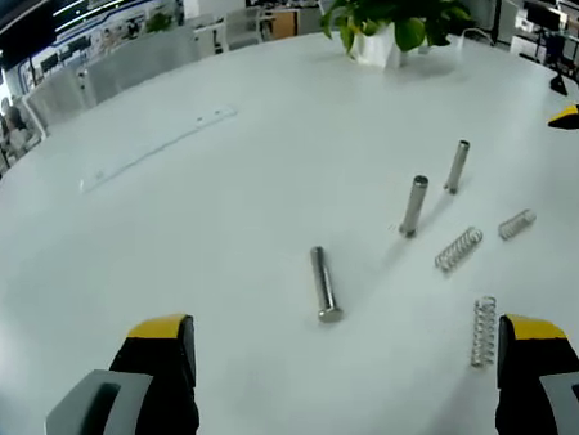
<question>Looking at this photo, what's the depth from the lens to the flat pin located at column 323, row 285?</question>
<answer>18.7 centimetres.</answer>
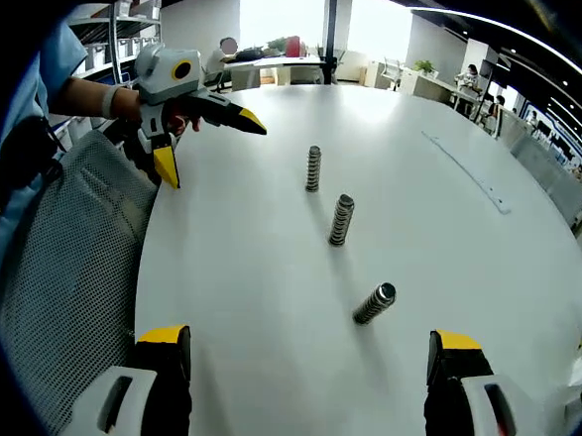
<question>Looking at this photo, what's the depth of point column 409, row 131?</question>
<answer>42.4 centimetres.</answer>
